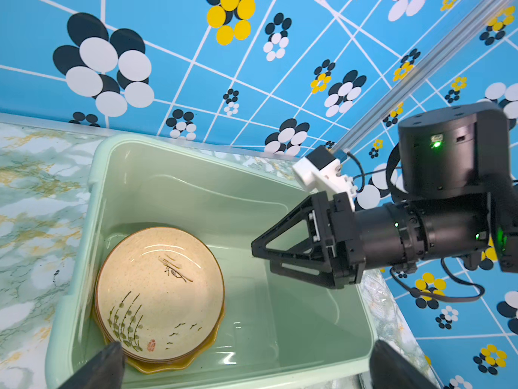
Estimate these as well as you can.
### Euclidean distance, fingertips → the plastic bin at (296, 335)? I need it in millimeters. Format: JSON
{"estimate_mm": 388}

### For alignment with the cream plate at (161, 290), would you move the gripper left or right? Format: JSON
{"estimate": "left"}

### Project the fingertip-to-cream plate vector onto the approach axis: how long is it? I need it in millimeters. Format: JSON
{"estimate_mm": 228}

